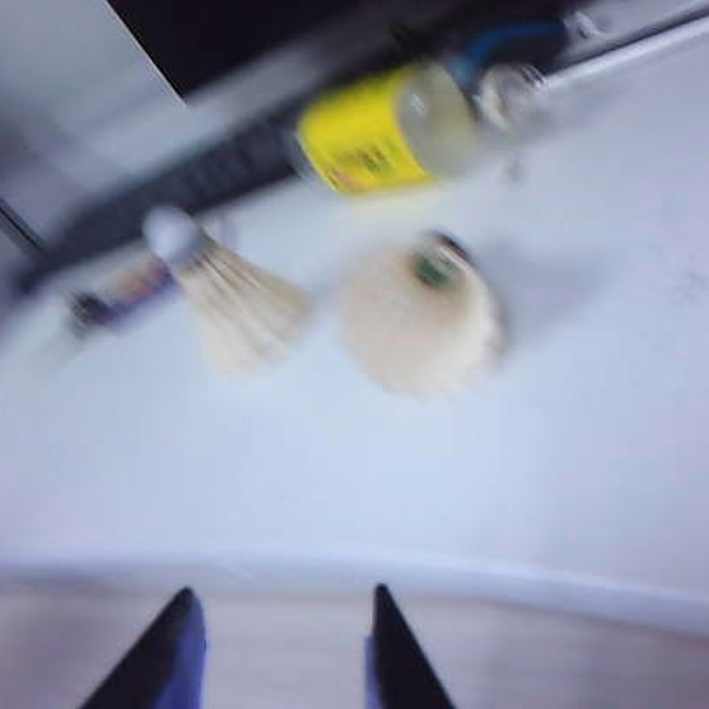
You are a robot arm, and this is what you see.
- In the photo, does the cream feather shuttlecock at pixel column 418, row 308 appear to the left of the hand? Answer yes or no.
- No
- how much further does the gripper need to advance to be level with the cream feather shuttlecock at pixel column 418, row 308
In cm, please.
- 21.9 cm
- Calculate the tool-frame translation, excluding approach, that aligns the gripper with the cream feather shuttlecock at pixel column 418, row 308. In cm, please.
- Right 2.7 cm and down 10.0 cm
